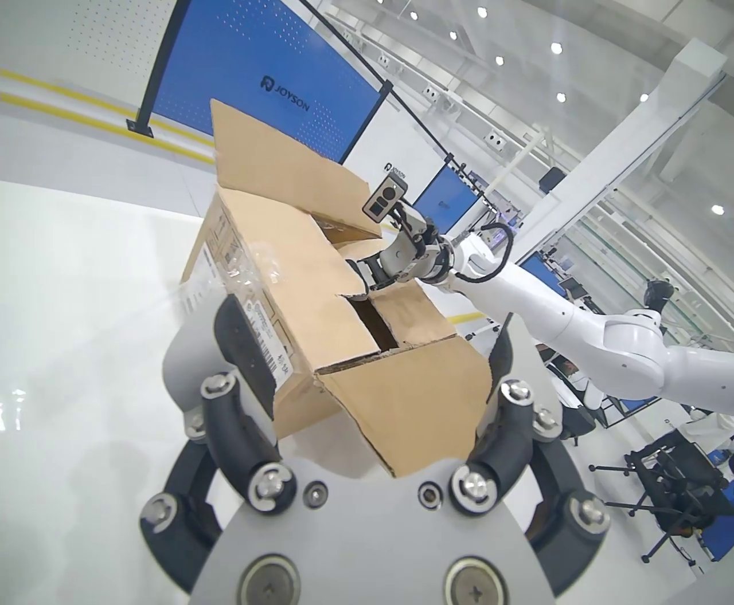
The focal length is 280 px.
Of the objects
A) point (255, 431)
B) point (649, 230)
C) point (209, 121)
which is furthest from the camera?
point (649, 230)

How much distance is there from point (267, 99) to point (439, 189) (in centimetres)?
240.5

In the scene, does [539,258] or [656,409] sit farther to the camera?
[539,258]

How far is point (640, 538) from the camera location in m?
2.052

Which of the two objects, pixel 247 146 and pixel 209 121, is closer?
pixel 247 146

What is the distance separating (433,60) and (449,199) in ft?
12.820

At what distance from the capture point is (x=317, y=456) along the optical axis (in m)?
0.322

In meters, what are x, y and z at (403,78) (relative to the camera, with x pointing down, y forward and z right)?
(-4.483, 5.315, 0.569)

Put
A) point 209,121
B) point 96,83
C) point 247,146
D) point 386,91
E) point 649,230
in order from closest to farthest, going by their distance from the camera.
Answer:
1. point 247,146
2. point 96,83
3. point 209,121
4. point 386,91
5. point 649,230

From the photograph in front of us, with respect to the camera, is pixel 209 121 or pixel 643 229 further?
pixel 643 229

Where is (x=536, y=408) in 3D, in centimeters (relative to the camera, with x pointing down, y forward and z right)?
(3.3, 8.4, 5.0)

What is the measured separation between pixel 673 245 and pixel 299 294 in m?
7.214

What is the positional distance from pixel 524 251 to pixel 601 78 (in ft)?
10.329

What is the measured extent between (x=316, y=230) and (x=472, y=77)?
7.299 m

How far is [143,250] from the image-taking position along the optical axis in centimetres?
36.2

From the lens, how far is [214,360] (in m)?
0.077

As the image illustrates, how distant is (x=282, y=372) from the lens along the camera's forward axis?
0.708 ft

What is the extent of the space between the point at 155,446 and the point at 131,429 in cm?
2.6

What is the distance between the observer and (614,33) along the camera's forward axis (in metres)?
3.553

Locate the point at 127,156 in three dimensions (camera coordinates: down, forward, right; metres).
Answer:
(-0.796, 1.402, -1.349)

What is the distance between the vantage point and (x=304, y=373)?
0.201 metres

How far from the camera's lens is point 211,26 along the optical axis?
1.411m

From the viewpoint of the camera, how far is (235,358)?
86 millimetres
